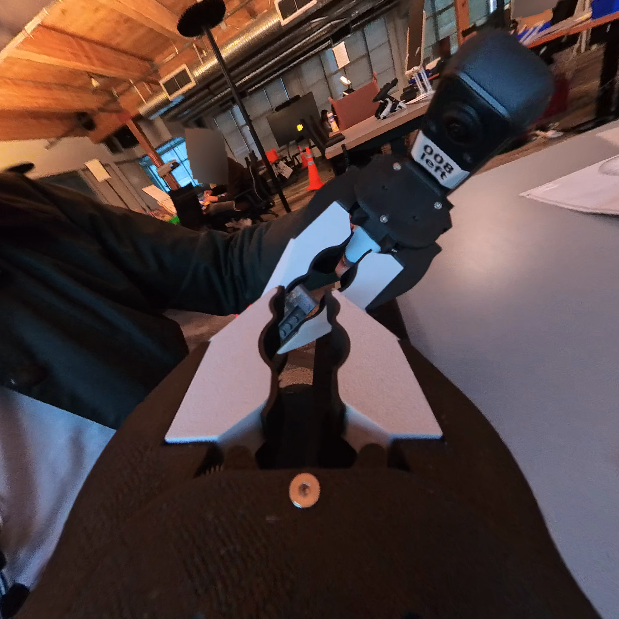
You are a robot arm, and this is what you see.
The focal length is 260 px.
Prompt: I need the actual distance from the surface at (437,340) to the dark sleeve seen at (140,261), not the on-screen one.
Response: About 0.39 meters.

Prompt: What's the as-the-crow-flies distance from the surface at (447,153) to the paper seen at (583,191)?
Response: Best guess: 0.34 meters.

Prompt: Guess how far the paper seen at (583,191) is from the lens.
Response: Looks like 0.34 meters.

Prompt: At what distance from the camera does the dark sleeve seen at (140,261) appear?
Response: The dark sleeve seen at (140,261) sits about 0.37 meters away.

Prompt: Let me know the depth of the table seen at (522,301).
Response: Around 0.25 meters.

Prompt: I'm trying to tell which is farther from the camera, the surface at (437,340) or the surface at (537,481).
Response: The surface at (437,340) sits farther back.

